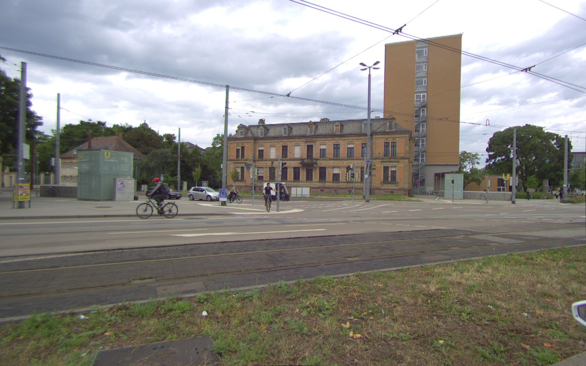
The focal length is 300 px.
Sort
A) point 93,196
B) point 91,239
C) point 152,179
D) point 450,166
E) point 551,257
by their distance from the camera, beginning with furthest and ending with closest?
1. point 450,166
2. point 152,179
3. point 93,196
4. point 91,239
5. point 551,257

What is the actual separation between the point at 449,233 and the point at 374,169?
144ft

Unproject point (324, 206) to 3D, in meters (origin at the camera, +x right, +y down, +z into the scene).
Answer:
(2.17, 1.55, 22.53)

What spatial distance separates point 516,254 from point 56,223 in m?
14.0

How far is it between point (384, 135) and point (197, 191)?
1330 inches

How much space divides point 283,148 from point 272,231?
168 ft

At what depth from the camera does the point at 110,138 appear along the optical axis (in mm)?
72141

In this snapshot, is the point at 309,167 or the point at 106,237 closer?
the point at 106,237

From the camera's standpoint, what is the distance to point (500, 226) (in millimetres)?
11868

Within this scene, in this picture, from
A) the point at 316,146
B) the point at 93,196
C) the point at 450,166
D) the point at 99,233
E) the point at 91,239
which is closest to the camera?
the point at 91,239

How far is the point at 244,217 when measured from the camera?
13.6 m

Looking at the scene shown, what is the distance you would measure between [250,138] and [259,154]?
3.77 m

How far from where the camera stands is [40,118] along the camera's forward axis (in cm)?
3233

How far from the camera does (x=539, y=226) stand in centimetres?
1225

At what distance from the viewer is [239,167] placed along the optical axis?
204 ft

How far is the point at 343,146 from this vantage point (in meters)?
55.5

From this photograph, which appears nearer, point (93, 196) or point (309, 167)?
point (93, 196)

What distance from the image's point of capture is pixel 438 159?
245ft

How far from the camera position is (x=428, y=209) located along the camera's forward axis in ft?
67.9

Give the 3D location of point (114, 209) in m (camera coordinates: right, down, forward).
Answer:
(-9.34, 1.19, 15.57)

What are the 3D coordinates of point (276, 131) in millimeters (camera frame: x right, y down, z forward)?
(-3711, -10379, 60546)

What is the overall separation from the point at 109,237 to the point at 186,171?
60.3 m

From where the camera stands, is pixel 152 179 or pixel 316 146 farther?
pixel 152 179
